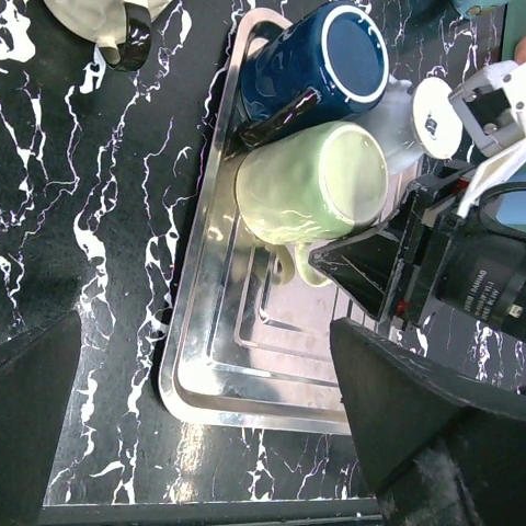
> What is the separation between the fingertips and the dark blue mug at x=322, y=71?
around 225 mm
